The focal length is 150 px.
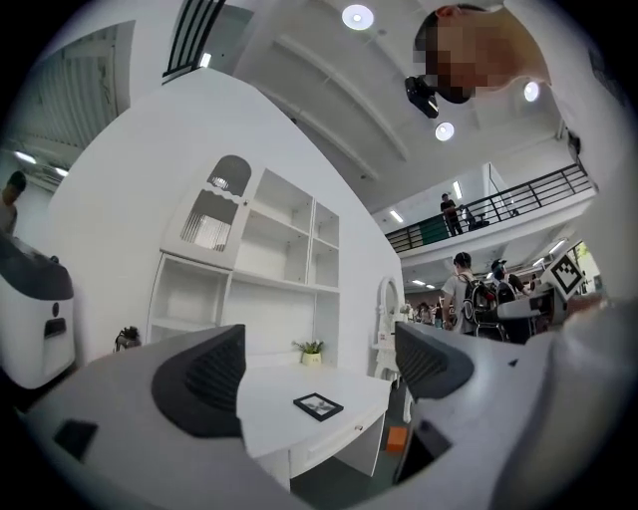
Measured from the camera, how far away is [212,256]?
525 mm

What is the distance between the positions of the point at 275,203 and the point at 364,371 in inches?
70.21

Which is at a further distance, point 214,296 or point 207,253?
point 214,296

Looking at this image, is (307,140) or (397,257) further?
(397,257)

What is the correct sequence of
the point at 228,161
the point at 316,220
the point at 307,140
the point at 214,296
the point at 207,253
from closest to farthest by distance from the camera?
the point at 207,253, the point at 228,161, the point at 214,296, the point at 316,220, the point at 307,140

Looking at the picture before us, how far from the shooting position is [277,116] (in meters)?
1.50

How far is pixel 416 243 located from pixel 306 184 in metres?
3.86

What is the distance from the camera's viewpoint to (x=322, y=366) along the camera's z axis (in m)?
0.85

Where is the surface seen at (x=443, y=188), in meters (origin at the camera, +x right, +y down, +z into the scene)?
(4.101, -2.161, 3.989)

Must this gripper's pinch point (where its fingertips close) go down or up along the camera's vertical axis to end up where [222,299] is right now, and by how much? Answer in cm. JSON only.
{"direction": "down", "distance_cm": 14.5}

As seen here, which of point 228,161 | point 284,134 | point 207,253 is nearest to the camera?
point 207,253

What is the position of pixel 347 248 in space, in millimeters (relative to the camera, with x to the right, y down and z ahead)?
(289, -49, 1604)

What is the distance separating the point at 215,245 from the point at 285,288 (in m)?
0.54

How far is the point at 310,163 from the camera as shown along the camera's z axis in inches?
64.12

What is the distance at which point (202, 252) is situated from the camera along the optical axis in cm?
50.1

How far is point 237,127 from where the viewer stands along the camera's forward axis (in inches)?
42.80

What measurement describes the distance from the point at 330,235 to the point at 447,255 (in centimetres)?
365.0

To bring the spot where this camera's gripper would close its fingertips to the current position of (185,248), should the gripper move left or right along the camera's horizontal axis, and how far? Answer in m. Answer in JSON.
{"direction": "left", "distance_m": 0.519}

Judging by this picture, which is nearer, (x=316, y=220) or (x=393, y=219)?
(x=316, y=220)

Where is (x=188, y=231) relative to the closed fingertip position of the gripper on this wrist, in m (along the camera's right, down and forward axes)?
(-0.528, -0.138, 0.369)

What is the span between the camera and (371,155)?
174.38 inches

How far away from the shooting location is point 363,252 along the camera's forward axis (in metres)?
1.79

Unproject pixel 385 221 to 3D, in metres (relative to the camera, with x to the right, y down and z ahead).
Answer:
(2.485, -1.212, 5.457)

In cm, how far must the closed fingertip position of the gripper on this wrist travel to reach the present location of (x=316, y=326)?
108.8

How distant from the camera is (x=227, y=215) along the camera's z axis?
604 mm

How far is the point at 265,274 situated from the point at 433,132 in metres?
5.87

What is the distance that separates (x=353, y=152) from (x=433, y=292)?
6561 mm
